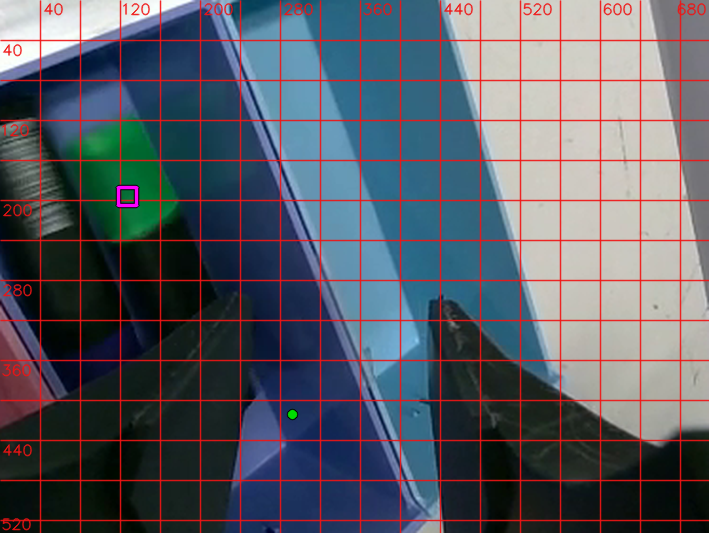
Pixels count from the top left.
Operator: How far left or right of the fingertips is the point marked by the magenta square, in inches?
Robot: Left 2.6 inches.
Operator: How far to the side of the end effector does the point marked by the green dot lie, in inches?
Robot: Left 0.8 inches.
